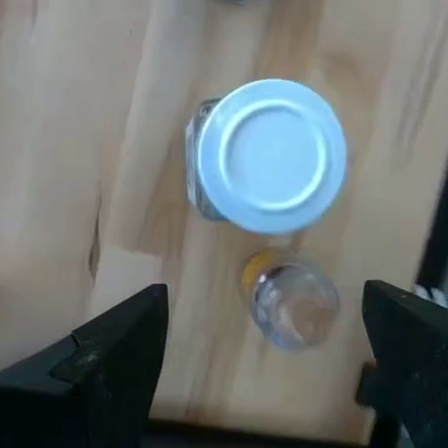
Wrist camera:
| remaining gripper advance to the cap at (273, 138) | 21 mm |
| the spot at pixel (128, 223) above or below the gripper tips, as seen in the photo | above |
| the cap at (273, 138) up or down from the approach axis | up |
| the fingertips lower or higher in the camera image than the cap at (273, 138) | lower |
